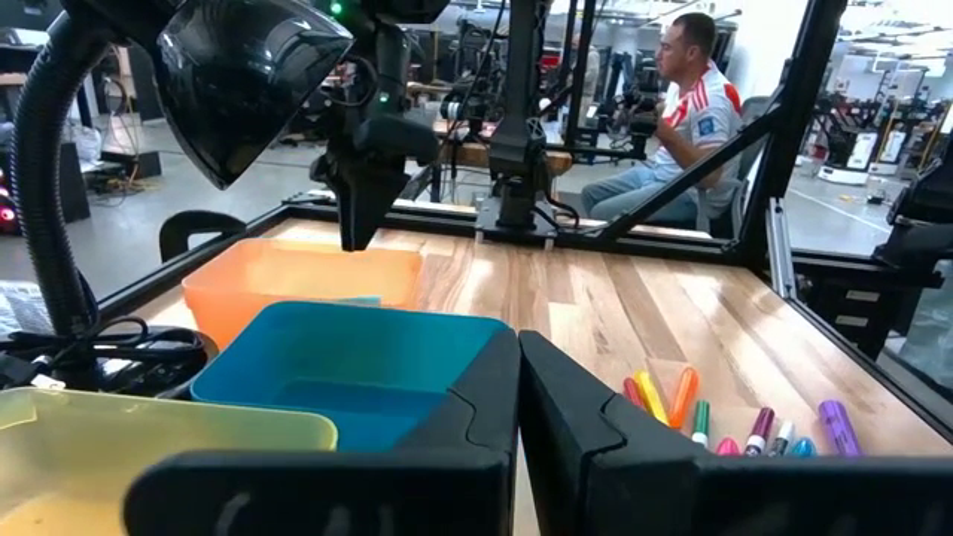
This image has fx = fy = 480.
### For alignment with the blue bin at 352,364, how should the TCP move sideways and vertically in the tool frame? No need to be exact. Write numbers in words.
eleven centimetres left / fifteen centimetres down

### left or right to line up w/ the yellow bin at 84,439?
left

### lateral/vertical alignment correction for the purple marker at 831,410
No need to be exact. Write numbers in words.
twenty-eight centimetres right / nineteen centimetres down

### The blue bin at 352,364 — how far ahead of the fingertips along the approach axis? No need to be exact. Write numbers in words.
twenty-five centimetres

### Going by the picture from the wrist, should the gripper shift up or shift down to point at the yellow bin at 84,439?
down

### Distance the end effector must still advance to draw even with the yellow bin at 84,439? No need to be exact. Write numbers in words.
twelve centimetres

